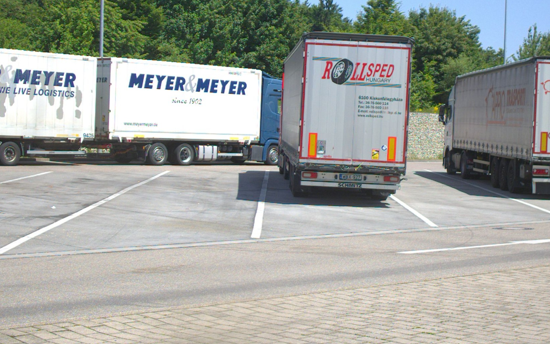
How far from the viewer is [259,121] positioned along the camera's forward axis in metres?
47.9

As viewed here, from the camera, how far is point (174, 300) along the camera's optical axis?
36.1ft

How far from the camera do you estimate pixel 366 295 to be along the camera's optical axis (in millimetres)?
10464

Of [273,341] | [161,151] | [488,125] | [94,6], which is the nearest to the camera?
[273,341]

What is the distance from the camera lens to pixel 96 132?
138ft

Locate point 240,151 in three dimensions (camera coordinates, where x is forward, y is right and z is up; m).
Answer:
(47.15, -1.42, 0.84)

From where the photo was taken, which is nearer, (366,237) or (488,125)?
(366,237)

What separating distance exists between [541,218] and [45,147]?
21136 mm

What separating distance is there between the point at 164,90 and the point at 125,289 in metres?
32.8

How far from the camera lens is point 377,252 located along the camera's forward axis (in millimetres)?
16538

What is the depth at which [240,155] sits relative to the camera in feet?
155

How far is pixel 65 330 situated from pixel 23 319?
155cm

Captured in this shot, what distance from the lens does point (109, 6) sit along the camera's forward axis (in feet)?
173

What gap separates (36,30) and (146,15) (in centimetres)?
621

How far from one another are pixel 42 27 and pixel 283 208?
29.1 meters

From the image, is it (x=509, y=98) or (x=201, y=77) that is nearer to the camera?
(x=509, y=98)

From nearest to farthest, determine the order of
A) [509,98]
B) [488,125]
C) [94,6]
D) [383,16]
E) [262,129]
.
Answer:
[509,98]
[488,125]
[262,129]
[94,6]
[383,16]

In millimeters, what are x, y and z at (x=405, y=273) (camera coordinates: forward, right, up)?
(13478, 1541, -1195)

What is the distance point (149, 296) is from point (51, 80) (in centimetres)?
3043

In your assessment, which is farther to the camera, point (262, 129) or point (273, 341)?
point (262, 129)

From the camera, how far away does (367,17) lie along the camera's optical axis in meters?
71.4

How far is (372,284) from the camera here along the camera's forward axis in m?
12.6

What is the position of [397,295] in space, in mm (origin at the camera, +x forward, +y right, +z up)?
(10570, 1138, -1138)
